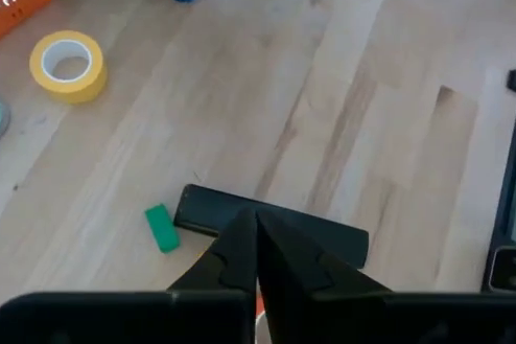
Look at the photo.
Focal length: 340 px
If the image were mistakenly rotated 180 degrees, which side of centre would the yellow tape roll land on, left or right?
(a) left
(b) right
b
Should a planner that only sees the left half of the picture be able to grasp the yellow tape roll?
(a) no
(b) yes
b
